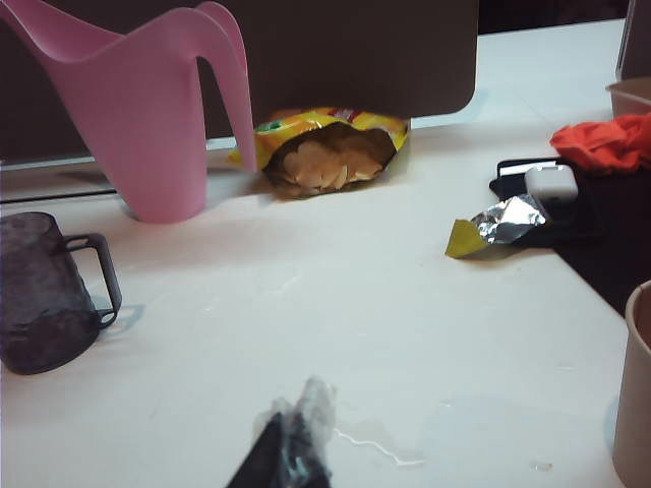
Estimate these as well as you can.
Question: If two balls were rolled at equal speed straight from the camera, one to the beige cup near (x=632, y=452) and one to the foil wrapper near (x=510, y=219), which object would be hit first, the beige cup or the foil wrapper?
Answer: The beige cup.

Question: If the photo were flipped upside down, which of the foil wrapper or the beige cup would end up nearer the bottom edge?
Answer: The foil wrapper.

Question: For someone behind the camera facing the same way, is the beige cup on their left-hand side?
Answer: No.

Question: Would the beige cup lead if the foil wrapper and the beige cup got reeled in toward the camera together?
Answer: Yes.

